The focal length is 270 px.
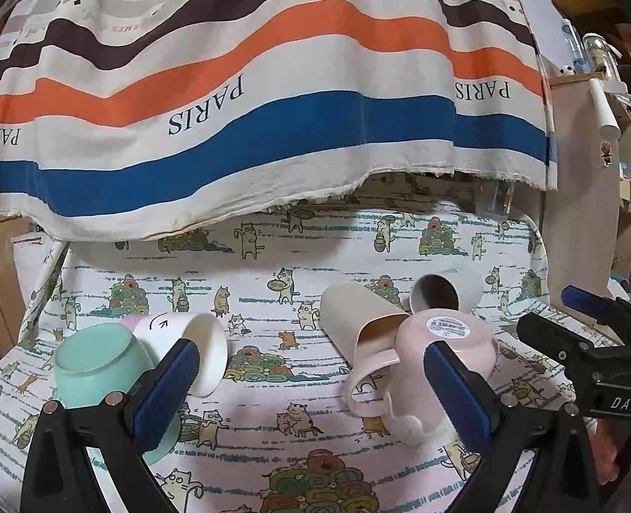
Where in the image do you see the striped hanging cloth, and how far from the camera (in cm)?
[267,103], 23.4 cm

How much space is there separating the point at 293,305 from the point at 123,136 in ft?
1.124

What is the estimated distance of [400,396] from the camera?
0.552 ft

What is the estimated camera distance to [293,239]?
36.4 centimetres

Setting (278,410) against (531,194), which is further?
(531,194)

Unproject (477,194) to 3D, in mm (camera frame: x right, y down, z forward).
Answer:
(313, -122, 441)

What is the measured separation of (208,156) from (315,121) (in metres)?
0.120

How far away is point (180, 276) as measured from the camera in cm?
34.5

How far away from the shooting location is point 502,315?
1.335 ft

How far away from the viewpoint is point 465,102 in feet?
1.233

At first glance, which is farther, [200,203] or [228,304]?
[228,304]

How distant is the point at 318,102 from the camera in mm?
238

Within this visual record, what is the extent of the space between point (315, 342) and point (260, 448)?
16.5 centimetres

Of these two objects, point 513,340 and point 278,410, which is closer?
point 278,410

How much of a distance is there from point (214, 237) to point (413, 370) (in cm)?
29.6

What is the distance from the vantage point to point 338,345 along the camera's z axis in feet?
0.920

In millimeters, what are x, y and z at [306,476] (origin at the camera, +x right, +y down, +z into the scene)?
(-5, 151, 138)

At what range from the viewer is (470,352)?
0.142 m

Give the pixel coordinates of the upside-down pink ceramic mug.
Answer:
(417, 369)
